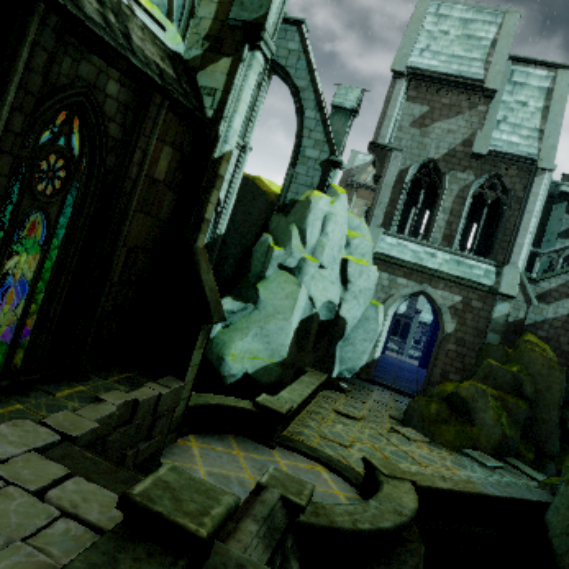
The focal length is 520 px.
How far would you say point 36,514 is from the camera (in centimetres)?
581

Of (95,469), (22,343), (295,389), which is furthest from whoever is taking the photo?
(295,389)

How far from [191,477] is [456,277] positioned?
2244 cm

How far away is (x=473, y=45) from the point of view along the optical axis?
27.4 m

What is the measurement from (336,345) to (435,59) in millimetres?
15972

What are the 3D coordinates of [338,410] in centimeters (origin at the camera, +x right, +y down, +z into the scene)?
(190, 444, 1963)

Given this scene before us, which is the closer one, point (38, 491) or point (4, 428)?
point (38, 491)

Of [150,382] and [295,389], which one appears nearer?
[150,382]

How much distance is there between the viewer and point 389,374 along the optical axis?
99.2 feet

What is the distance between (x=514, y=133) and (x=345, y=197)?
1032cm

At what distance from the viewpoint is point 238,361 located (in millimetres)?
20339

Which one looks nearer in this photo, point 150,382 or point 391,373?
point 150,382

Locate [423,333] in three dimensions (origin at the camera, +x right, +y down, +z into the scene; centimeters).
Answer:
(1289, 432, 5036)

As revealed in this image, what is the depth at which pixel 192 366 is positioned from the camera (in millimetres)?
12122

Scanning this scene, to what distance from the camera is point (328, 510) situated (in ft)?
32.4

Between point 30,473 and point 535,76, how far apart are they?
3025cm

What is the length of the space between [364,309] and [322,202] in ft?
18.1

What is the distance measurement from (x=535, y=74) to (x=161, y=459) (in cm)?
2749

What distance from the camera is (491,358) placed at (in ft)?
80.4

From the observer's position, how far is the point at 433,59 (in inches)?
1066

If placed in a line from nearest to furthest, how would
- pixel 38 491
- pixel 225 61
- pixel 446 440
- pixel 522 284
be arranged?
pixel 38 491, pixel 225 61, pixel 446 440, pixel 522 284

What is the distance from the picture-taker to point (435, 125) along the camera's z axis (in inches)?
1068

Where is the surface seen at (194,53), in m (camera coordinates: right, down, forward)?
(-2.16, -5.53, 11.89)
